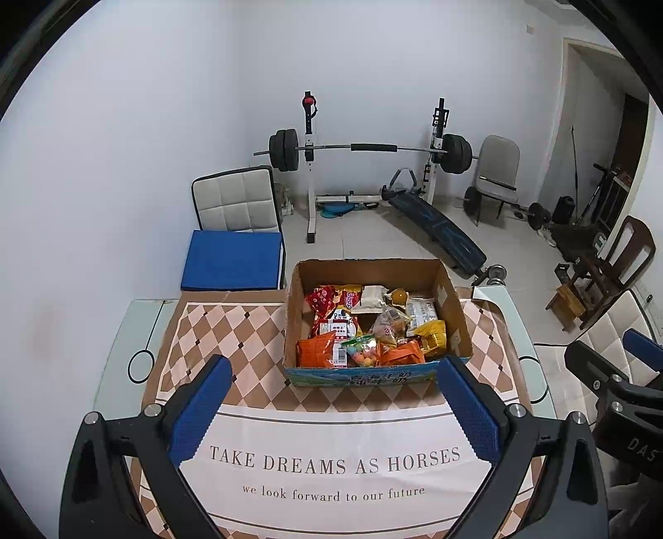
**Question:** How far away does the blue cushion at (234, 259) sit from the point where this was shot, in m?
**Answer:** 1.028

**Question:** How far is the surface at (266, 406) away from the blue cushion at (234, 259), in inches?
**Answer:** 28.7

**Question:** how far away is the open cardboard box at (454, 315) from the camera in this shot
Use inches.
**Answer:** 19.1

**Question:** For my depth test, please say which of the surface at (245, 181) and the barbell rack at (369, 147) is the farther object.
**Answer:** barbell rack at (369, 147)

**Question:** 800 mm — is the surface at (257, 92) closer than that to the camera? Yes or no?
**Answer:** No

